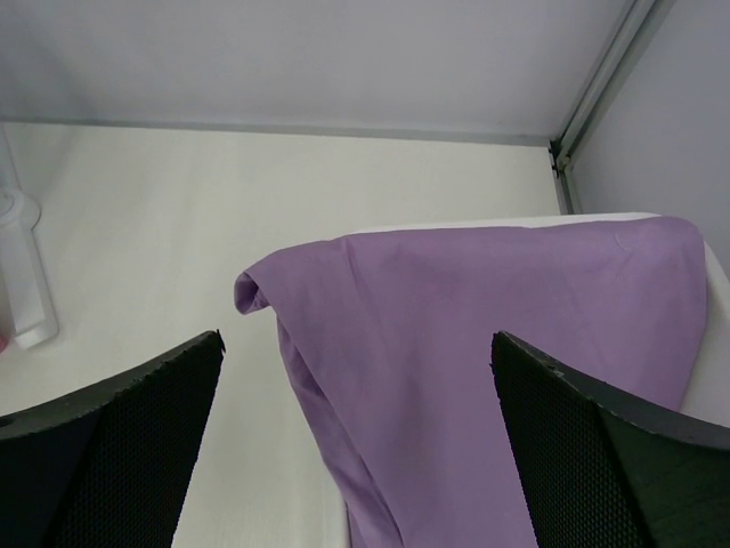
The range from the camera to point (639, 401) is 3.6 inches.
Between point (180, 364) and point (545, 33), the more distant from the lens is point (545, 33).
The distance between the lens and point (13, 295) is 17.7 inches.
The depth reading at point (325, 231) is 20.4 inches.
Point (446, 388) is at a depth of 9.4 inches.
